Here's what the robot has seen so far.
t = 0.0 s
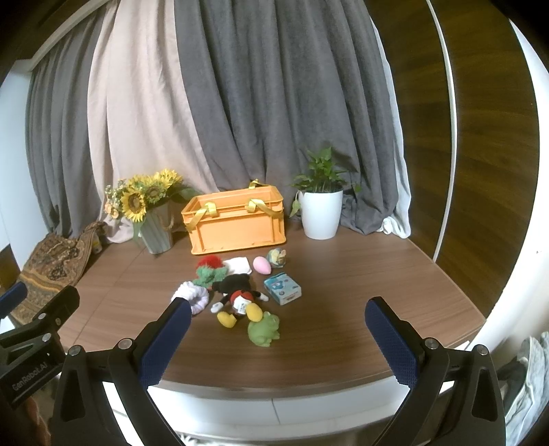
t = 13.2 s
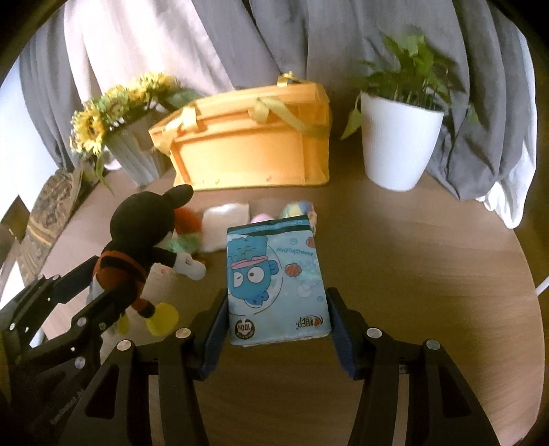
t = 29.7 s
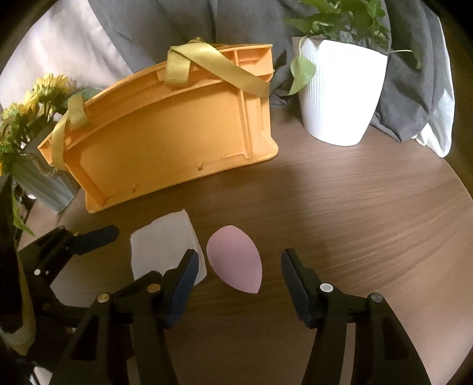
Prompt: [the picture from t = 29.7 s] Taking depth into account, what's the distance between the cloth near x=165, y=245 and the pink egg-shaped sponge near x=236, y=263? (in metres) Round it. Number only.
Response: 0.08

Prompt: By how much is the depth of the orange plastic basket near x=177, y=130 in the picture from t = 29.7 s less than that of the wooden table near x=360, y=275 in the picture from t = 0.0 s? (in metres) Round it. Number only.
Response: 0.31

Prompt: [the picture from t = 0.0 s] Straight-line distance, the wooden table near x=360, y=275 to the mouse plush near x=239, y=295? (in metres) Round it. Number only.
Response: 0.30

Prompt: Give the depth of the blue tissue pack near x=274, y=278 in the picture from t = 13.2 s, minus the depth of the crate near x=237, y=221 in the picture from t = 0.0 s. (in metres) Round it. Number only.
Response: -0.48

